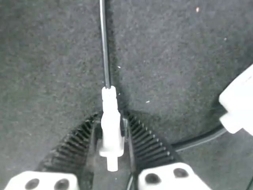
Input: distance camera pixel (77,14)
Answer in cm. Format: JSON
Output: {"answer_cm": 9.1}
Input: What's the distance to pixel (165,47) from the camera position in cm? Format: JSON
Output: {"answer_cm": 9.8}
Input: How far is the slim white plastic plug at (110,131) from me, looking through this camera in cm? Format: JSON
Output: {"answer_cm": 10.8}
Input: What's the depth of pixel (99,36) in this frame in cm? Format: JSON
Output: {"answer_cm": 9.6}
Input: What is the depth value of pixel (121,48) in cm? Format: JSON
Output: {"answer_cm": 9.8}
Input: Determine the distance from pixel (65,20) to the slim white plastic plug at (110,131). Answer in cm. Format: JSON
Output: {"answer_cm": 6.6}
